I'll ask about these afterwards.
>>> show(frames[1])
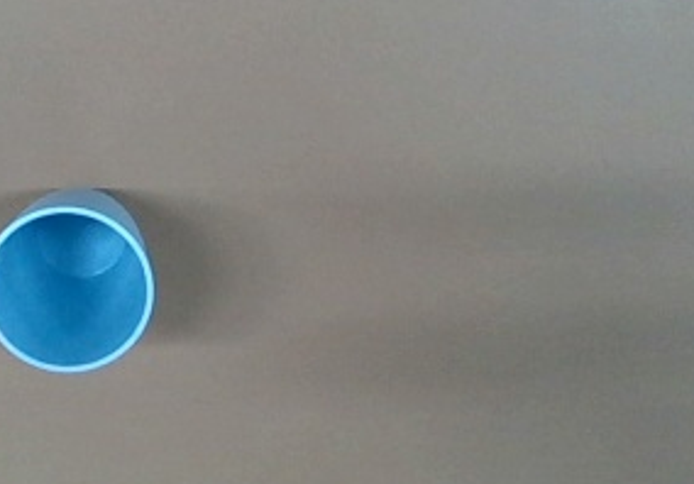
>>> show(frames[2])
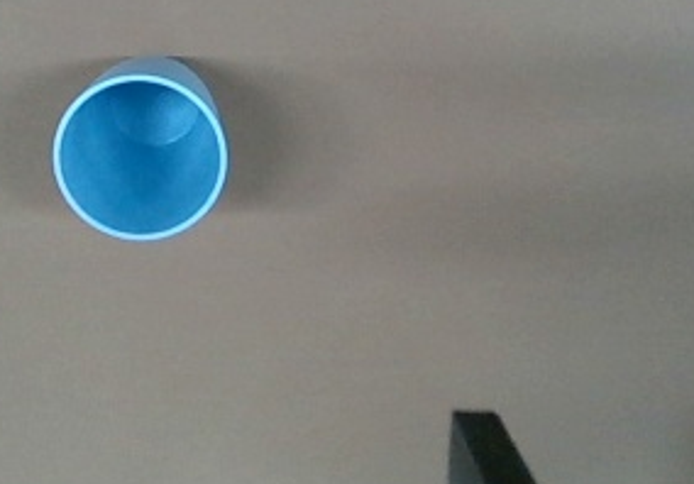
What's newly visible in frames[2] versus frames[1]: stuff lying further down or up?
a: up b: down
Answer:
b: down
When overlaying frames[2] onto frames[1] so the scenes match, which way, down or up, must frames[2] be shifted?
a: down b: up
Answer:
a: down
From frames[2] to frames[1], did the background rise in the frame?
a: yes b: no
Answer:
b: no
